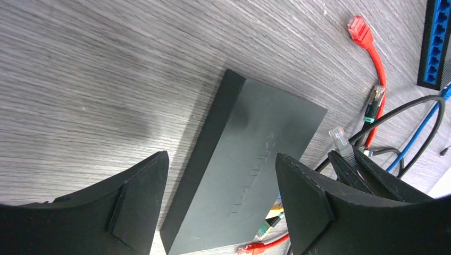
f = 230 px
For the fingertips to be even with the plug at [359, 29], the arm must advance 10.7 centimeters.
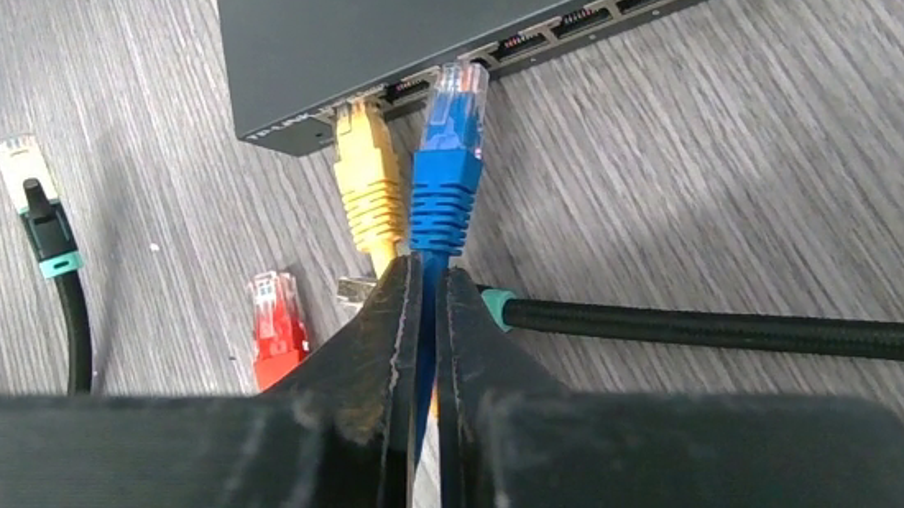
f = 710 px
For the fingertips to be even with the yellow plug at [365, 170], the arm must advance 2.6 centimeters.
